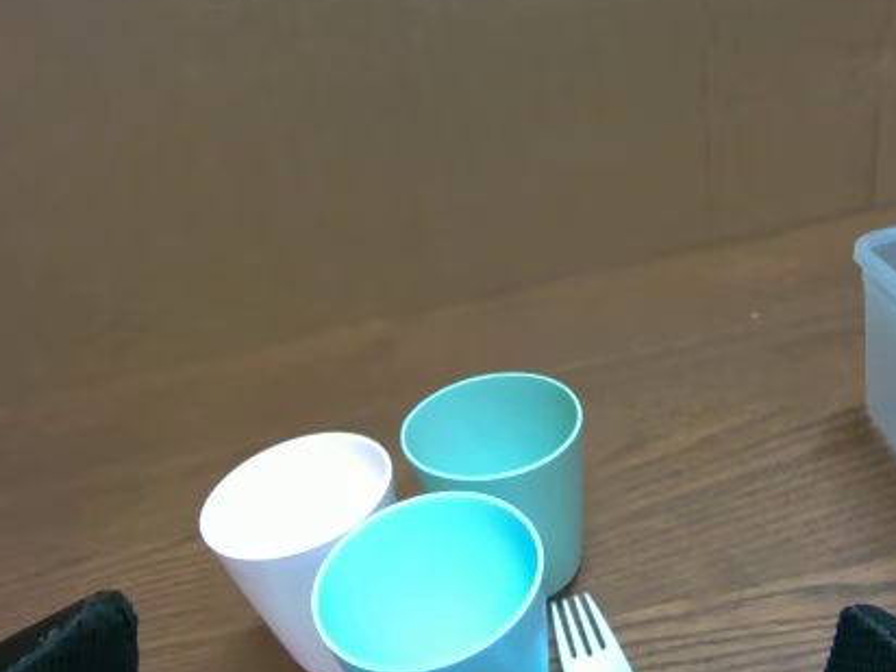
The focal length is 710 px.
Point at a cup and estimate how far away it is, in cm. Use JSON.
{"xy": [292, 499], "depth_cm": 30.2}
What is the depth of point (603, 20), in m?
0.518
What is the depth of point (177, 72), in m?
0.504
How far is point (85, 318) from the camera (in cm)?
58.7
